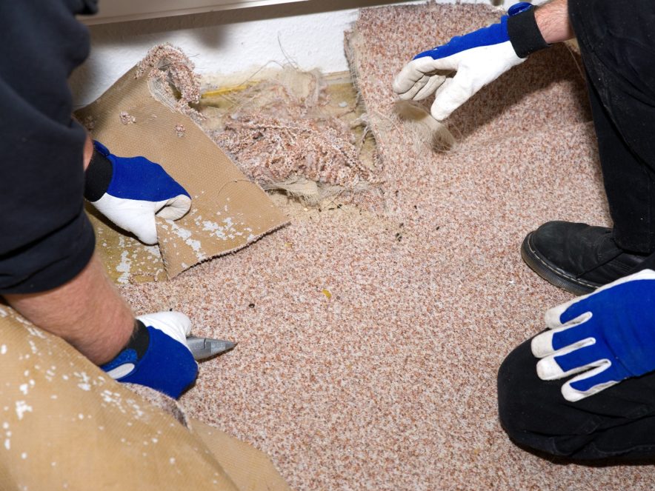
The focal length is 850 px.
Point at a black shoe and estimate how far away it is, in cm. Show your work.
Pixel: (576, 256)
Edges: (521, 247), (639, 262)
Size in pixels = √((639 - 521)² + (262 - 247)²) = 119 px
Actual size ≈ 18.0 cm
Distance = focal length · actual size / size in pixels = 850 · 18.0 / 119 = 128.6 cm
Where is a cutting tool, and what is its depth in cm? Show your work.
Pixel: (208, 346)
Edges: (187, 346), (235, 345)
Size in pixels = √((235 - 187)² + (346 - 345)²) = 48 px
Actual size ≈ 6.8 cm
Distance = focal length · actual size / size in pixels = 850 · 6.8 / 48 = 120.4 cm
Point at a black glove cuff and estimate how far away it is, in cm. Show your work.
Pixel: (97, 176)
Edges: (92, 201), (101, 153)
Size in pixels = √((101 - 92)² + (201 - 153)²) = 49 px
Actual size ≈ 6.9 cm
Distance = focal length · actual size / size in pixels = 850 · 6.9 / 49 = 119.7 cm
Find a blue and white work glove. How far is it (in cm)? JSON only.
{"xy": [622, 332], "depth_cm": 101.5}
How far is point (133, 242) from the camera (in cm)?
130.6
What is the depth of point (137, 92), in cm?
126.5
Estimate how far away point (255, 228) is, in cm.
127.9
